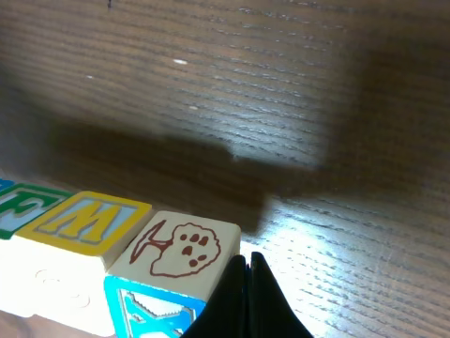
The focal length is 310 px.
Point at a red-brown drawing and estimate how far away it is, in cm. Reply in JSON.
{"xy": [190, 250], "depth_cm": 8.9}
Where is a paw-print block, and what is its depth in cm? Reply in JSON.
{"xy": [165, 272], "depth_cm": 8.2}
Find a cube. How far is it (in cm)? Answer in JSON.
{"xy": [69, 244], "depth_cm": 8.7}
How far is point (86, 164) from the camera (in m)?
0.14
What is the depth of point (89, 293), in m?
0.09
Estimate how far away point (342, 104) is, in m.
0.10
